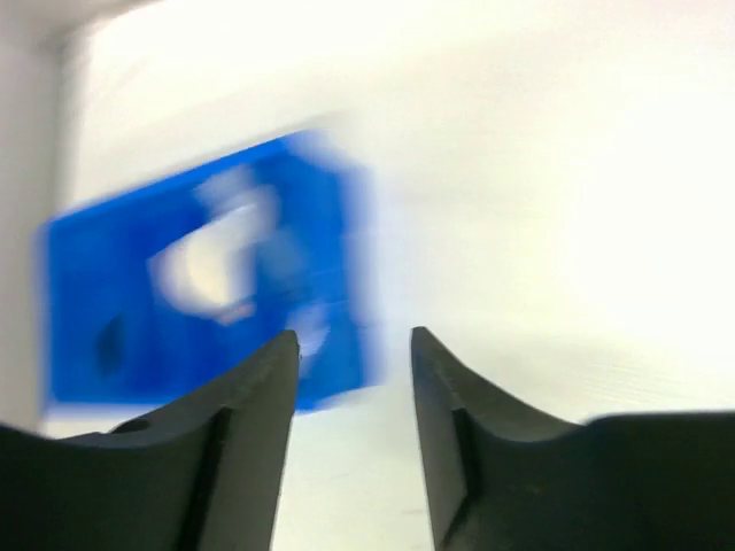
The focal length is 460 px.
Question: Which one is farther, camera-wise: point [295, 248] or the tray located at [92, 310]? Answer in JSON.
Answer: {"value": "tray located at [92, 310]"}

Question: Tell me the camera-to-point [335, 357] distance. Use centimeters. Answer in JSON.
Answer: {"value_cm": 33.8}

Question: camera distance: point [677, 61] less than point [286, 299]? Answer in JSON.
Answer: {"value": true}

